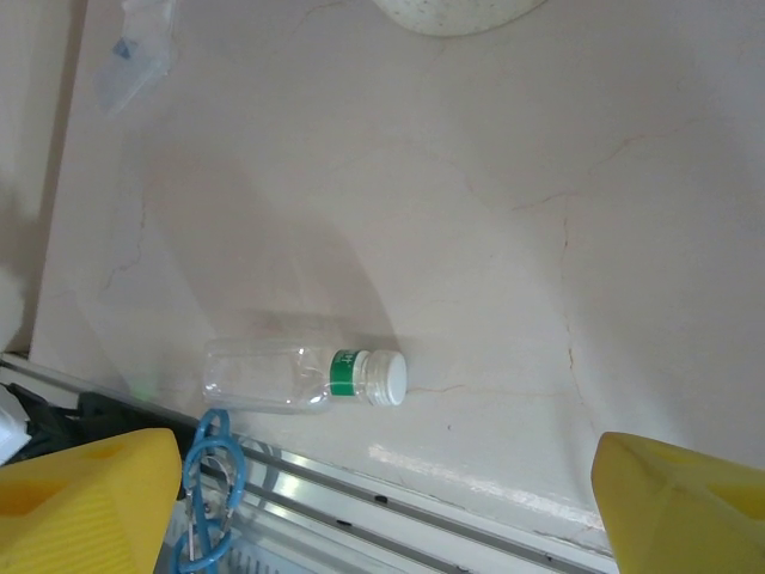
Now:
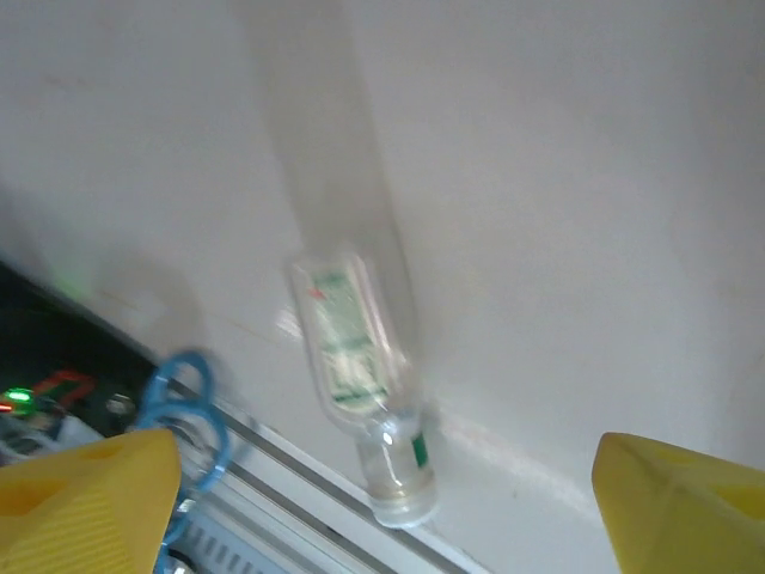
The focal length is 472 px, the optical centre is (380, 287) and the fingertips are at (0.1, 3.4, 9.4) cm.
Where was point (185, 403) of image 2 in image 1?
[212, 439]
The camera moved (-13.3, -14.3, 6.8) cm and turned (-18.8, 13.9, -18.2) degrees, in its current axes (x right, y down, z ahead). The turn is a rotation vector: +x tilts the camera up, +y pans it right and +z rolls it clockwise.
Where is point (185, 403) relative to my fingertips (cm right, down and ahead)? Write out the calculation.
In image 1: (212, 439)
Lens distortion: small
With the camera's turn undone = (212, 439) rotated by (18.8, -13.9, 18.2) degrees = (58, 206)
Parallax in y = 206 - 403 = -197 px
Pixels from centre = 206 - 287 = -81 px
Depth = (focal length × move down - pixels from centre × move ahead) / parallax = (472 × (-14.3) - (-81) × 6.8) / (-197) = (-6749.6 - (-550.8)) / (-197) = -6198.8 / (-197) = 31.5 cm
Right of the camera ≈ -13.1 cm
Down from the camera ≈ 7.9 cm
From the fingertips = (right, down, depth) - fingertips = (-13.1, 7.9, 31.5) - (0.1, 3.4, 9.4) = (-13.2, 4.5, 22.1) cm
Is that point where the fingertips would close? no
